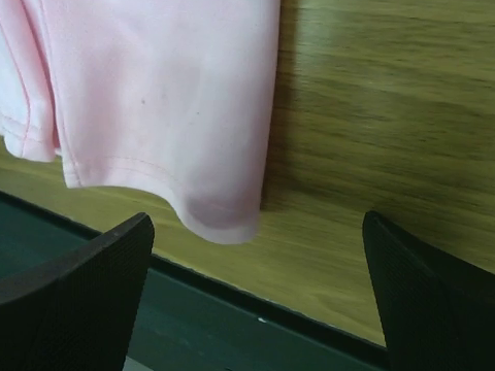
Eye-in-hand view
<question>how far are the fingertips from the light pink cloth t-shirt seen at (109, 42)?
A. 20.2 centimeters B. 44.2 centimeters C. 9.3 centimeters D. 96.4 centimeters</question>
<answer>C.</answer>
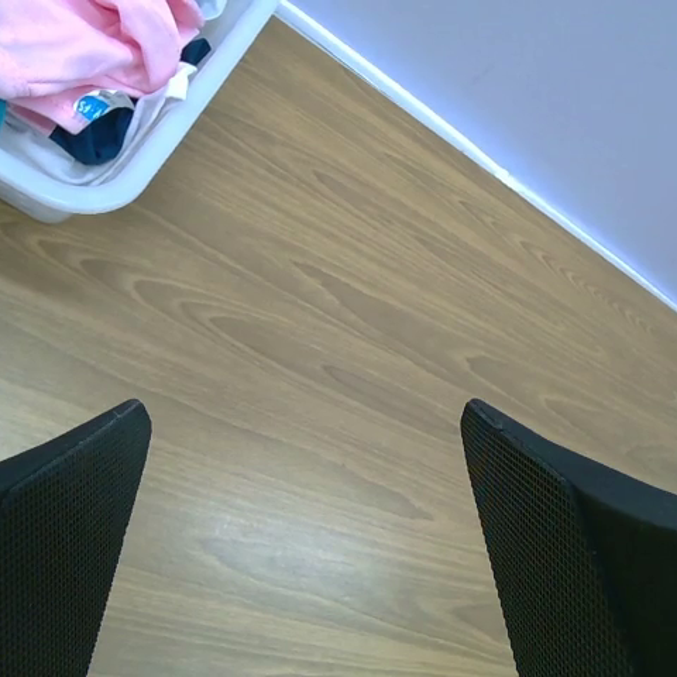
<question>how far are the fingertips from the pink cloth seen at (34, 52)?
A. 22.5 centimeters B. 11.8 centimeters</question>
<answer>A.</answer>
